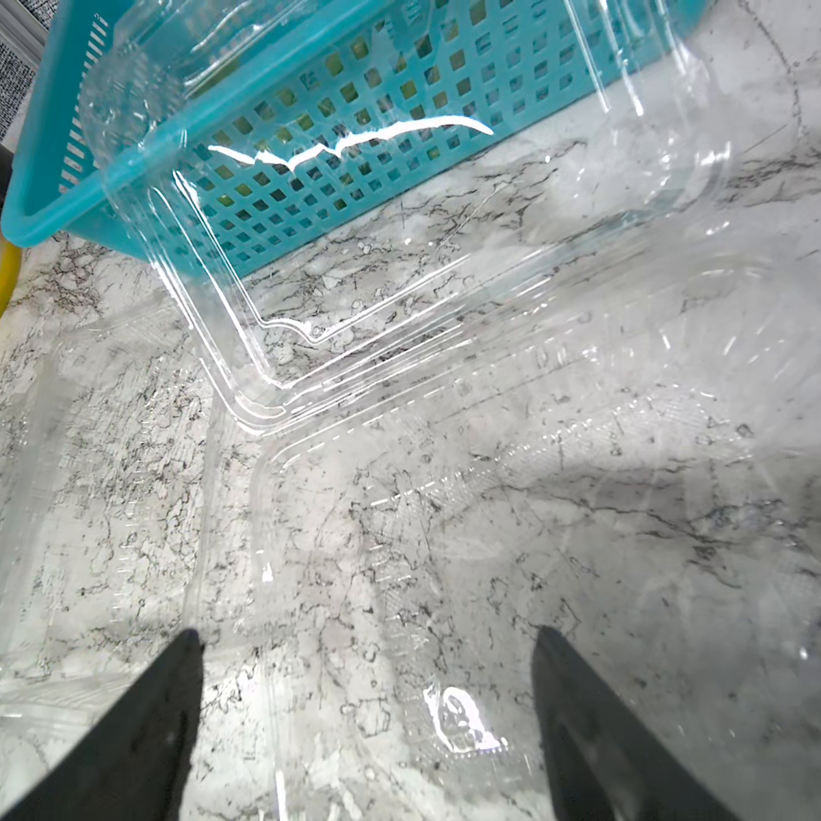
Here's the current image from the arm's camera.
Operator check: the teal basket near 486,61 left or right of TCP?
I'd say right.
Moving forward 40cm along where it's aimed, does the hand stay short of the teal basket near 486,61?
No
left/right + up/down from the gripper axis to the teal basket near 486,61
Move the gripper 5.0cm to the right and 12.0cm up.
